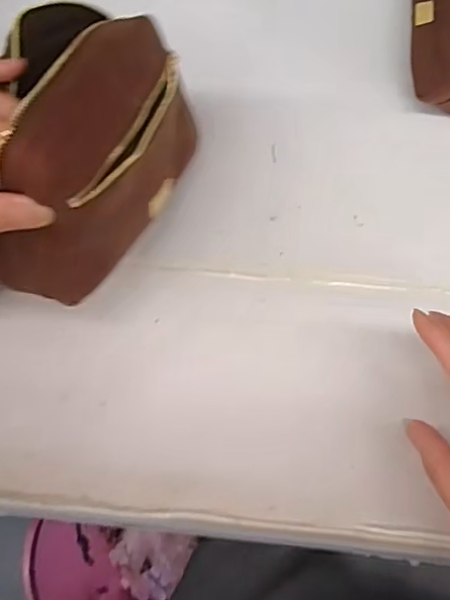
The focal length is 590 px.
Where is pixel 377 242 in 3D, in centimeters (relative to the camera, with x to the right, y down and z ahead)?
(11.6, -4.4, 43.6)

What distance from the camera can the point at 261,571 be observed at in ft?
1.786

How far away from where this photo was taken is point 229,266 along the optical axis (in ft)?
1.449

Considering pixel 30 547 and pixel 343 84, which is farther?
pixel 30 547

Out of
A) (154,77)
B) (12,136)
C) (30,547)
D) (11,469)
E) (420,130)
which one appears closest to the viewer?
(12,136)

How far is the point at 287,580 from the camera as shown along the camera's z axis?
1.782 feet

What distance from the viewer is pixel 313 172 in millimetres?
470

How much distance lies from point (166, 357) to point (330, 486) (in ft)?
0.444

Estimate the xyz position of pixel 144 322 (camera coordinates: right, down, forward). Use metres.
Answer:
(-0.055, 0.012, 0.438)

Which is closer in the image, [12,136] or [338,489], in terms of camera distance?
[12,136]

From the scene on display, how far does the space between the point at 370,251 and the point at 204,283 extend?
12.6 centimetres

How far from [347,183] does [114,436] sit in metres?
0.249

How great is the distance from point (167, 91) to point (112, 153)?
0.243ft

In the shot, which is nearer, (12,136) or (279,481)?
(12,136)

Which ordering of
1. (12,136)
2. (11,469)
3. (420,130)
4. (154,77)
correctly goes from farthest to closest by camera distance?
(420,130), (11,469), (154,77), (12,136)

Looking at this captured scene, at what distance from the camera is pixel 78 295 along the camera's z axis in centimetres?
37.6

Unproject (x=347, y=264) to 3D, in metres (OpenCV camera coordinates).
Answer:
(0.091, -0.028, 0.431)

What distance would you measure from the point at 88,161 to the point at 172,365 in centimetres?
16.4

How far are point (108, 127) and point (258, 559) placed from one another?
39.2 cm

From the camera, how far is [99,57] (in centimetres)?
33.0

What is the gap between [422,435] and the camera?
33.6cm

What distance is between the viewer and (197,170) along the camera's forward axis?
1.540ft

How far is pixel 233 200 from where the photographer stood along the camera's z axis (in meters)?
0.462
